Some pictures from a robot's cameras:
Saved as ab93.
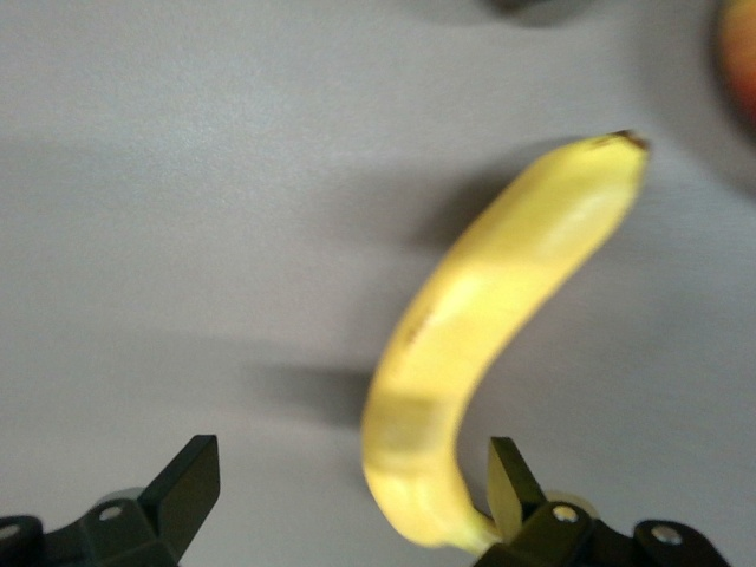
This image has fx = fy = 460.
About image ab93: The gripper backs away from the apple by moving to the left.
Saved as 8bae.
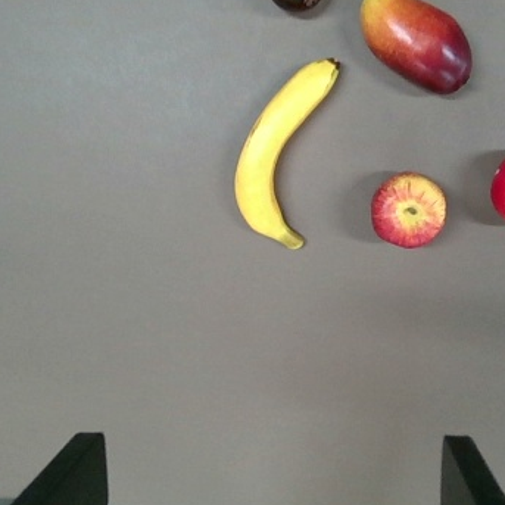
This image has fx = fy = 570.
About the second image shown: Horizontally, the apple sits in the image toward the right.
